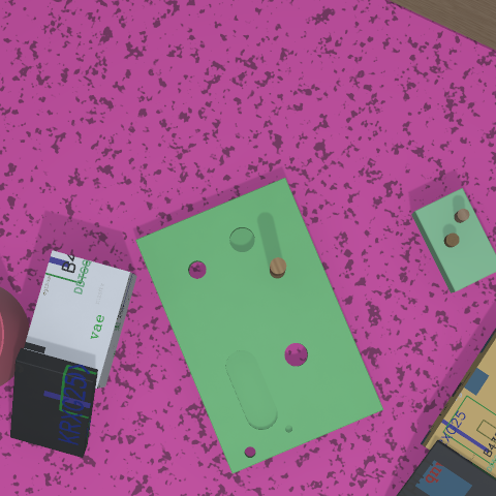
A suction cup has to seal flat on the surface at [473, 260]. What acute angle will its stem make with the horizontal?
90°
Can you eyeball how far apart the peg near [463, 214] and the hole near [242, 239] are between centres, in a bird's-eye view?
15.9 centimeters
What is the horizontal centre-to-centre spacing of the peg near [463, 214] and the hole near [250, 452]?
22.8 centimeters
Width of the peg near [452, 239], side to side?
1.0 centimeters
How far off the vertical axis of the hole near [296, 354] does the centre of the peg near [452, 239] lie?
13.8 centimeters
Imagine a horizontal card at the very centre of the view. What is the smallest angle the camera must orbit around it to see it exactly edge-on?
86°
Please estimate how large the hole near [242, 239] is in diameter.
1.8 centimeters
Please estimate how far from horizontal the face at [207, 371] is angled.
0°
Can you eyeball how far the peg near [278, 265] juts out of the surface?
5.9 centimeters
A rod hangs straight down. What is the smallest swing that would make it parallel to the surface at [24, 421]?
40°
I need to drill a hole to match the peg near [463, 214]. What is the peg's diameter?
0.9 centimeters
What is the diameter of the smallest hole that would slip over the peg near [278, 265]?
1.1 centimeters
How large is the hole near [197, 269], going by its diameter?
1.3 centimeters
